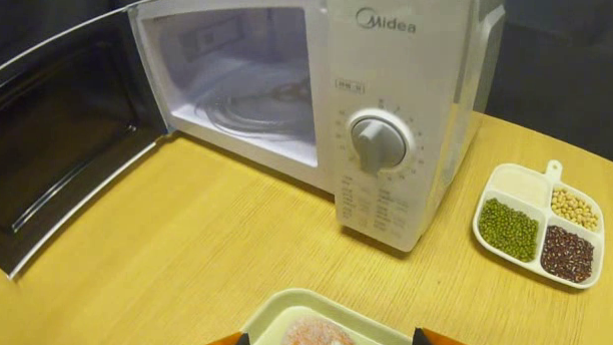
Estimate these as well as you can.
Measured from the camera, the white microwave at <413, 90> is 159 mm away.
Measured from the camera, the wooden table at <167, 260> is 277 mm away.
Measured from the camera, pixel <228, 94> is 426 mm away.
Measured from the camera, pixel <278, 294> is 232 mm away.
